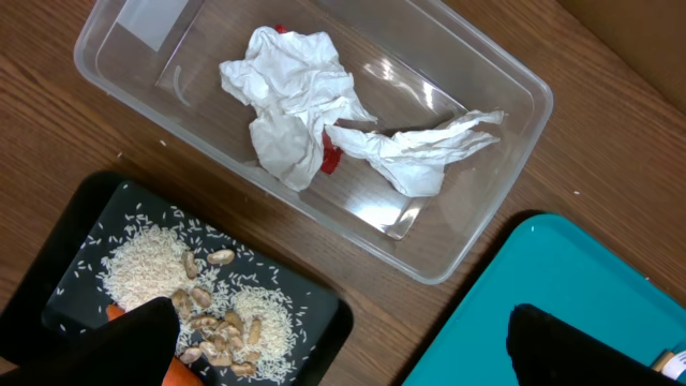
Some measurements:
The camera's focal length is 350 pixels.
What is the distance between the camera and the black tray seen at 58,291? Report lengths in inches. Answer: around 12.9 in
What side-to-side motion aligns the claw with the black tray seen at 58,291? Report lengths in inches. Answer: left: 10.7 in
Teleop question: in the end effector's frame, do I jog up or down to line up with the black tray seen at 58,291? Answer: down
